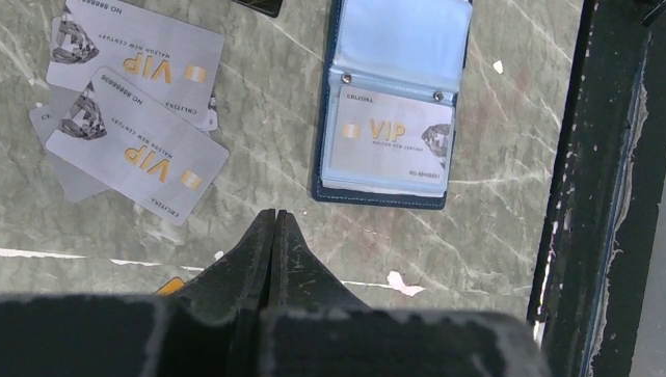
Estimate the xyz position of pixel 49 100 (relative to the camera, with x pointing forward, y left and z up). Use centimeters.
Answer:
(22.6, 15.2, 4.7)

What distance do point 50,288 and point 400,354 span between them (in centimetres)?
26.3

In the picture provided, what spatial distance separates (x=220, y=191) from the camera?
26.9 centimetres

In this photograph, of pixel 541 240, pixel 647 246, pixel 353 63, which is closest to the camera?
pixel 353 63

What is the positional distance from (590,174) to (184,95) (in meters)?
0.33

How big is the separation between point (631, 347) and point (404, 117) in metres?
0.31

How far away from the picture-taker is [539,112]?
363 millimetres

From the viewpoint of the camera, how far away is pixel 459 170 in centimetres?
33.8

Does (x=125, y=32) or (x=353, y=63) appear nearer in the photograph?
(x=125, y=32)

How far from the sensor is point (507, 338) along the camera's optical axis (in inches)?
1.35

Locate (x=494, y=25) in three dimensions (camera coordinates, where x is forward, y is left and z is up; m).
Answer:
(0.337, -0.119, 0.121)

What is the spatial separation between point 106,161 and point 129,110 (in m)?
0.03

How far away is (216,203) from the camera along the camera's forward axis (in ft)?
0.88

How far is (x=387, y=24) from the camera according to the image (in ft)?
0.95

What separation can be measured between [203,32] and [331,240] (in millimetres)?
154

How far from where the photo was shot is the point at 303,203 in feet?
0.95

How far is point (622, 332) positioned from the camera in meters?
0.42

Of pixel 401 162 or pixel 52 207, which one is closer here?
pixel 52 207

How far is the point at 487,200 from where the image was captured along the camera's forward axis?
0.35m

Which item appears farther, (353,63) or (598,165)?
(598,165)

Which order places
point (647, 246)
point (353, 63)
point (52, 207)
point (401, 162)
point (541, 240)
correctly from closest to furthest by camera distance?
point (52, 207) → point (353, 63) → point (401, 162) → point (541, 240) → point (647, 246)

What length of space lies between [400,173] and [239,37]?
136mm

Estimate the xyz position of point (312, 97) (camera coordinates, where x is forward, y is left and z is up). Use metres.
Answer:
(0.286, 0.014, 0.059)
